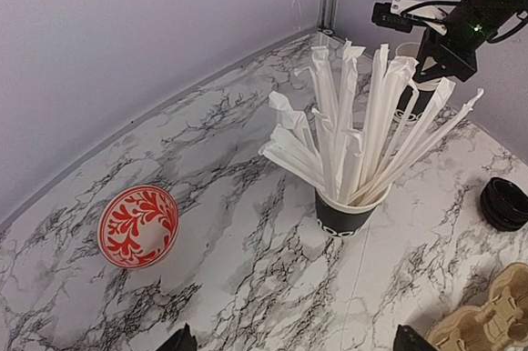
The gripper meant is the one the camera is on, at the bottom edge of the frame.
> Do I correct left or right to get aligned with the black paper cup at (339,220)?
right
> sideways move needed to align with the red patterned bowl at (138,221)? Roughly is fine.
0.21 m left
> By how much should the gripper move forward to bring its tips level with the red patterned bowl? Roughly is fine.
approx. 0.27 m
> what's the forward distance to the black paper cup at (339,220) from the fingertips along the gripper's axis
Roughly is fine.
approx. 0.23 m
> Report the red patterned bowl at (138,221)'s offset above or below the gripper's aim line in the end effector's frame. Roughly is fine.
0.12 m down
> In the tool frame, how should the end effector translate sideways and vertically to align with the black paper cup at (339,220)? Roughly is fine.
0.05 m right; 0.09 m down
